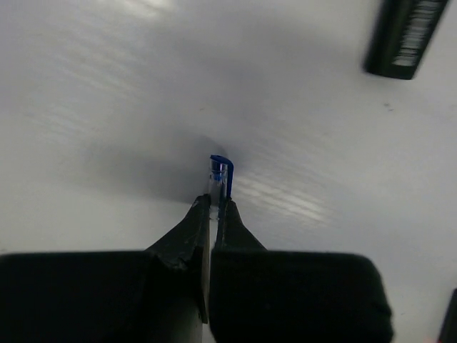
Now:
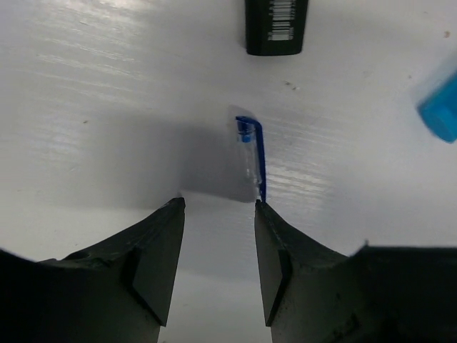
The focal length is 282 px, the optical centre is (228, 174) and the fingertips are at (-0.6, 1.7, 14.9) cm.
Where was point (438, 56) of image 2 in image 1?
out of view
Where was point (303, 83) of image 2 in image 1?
[400, 107]
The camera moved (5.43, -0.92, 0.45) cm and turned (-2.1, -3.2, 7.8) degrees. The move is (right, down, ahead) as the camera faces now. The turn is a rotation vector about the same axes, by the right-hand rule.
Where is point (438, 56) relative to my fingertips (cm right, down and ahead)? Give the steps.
Same point in image 1: out of view, so can't triangulate
Depth by eye: about 13.5 cm
Right of the camera: about 10.2 cm
Down from the camera: about -5.7 cm
From the fingertips = (right, down, depth) - fingertips = (10.2, -5.7, 13.5) - (-0.6, 1.7, 14.9) = (10.8, -7.4, -1.4) cm
Would the fingertips close on that exact spot? no
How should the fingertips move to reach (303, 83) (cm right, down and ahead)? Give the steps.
Same point in image 1: (400, 107)
Lens distortion: small
Corrected for the turn = (400, 107) rotated by (2.1, 3.2, -7.8) degrees = (412, 68)
Shift in x = 412 - 303 = 109 px
Pixels from centre = 412 - 228 = 184 px
Depth = (focal length * move right - pixels from centre * move ahead) / shift = (282 * 5.43 - 184 * 0.45) / 109 = (1531.26 - 82.8) / 109 = 1448.46 / 109 = 13.3 cm
Right of the camera = (x - centre x) * depth / focal length = (303 - 228) * 13.3 / 282 = 3.5 cm
Down from the camera = (y - centre y) * depth / focal length = (83 - 174) * 13.3 / 282 = -4.3 cm
From the fingertips = (right, down, depth) - fingertips = (3.5, -4.3, 13.3) - (-0.6, 1.7, 14.9) = (4.1, -6.0, -1.6) cm
Would the fingertips close on that exact spot? no
